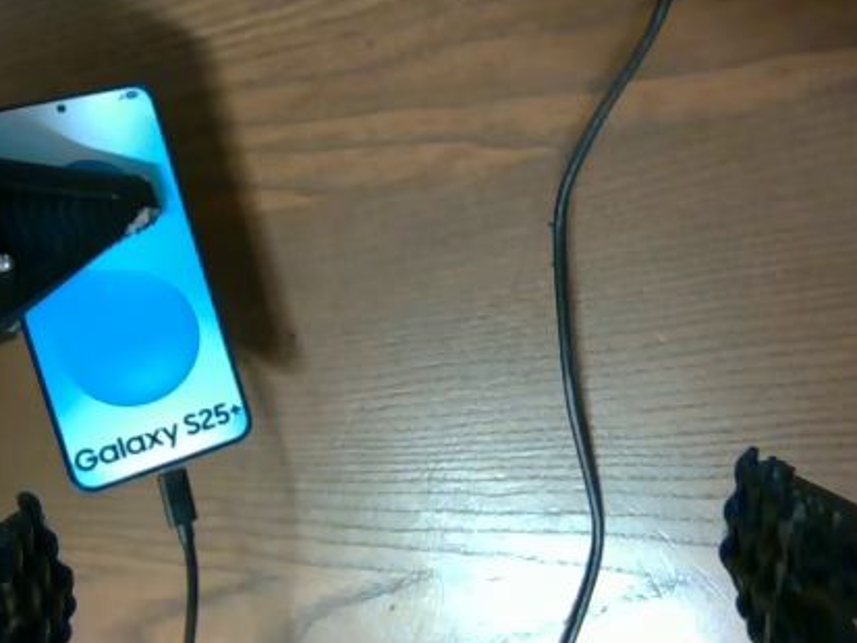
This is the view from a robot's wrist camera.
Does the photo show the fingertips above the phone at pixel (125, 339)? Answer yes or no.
No.

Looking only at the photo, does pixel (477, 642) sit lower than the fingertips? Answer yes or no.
Yes.

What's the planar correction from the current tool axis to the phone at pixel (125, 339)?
Left: 10.2 cm, down: 5.5 cm.

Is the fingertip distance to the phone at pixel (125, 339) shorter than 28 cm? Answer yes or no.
Yes.

